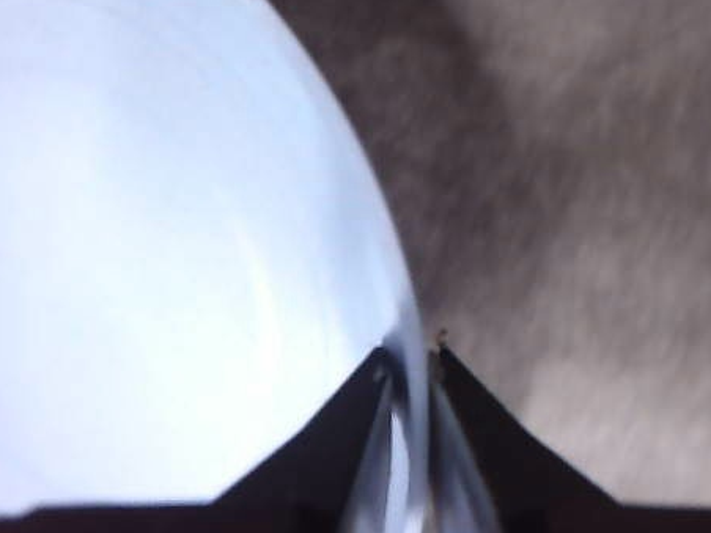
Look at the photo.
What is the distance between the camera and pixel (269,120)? 13.6 cm.
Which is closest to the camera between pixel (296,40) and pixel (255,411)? Pixel (296,40).
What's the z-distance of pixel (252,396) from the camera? 16.0 cm.
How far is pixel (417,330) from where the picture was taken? 11.8 cm.
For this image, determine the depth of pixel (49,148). 15.8 cm.
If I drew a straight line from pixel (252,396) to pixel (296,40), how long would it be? 7.8 cm.
